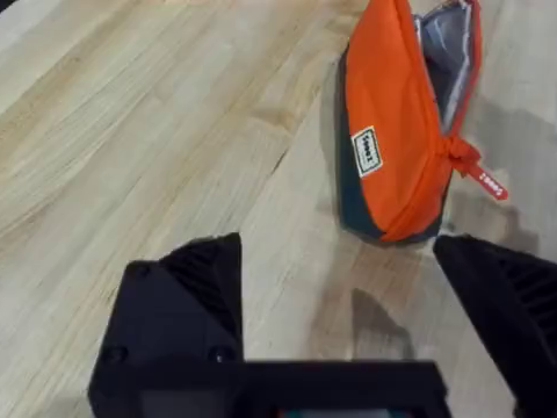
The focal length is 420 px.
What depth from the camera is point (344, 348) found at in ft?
0.982

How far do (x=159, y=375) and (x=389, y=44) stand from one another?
0.295 m

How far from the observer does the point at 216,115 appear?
0.380 metres

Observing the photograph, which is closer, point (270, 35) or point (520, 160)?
point (520, 160)

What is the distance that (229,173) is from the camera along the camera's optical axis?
0.352 meters

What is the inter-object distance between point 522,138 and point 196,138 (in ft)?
1.015

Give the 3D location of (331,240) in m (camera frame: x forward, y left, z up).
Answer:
(0.338, -0.041, -0.025)

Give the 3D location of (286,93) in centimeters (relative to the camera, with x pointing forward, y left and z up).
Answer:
(40.5, -0.7, 11.0)

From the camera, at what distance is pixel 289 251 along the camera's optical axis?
1.076 feet

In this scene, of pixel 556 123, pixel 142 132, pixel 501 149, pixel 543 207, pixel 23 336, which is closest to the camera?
pixel 23 336

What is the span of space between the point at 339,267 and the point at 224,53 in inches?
9.43

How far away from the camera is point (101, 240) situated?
0.306 metres

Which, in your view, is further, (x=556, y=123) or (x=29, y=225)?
(x=556, y=123)

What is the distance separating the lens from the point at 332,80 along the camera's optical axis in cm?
42.3

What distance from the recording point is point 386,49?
32.6cm

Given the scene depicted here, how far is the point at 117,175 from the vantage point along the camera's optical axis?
13.15 inches

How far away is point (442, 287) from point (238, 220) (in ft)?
0.543
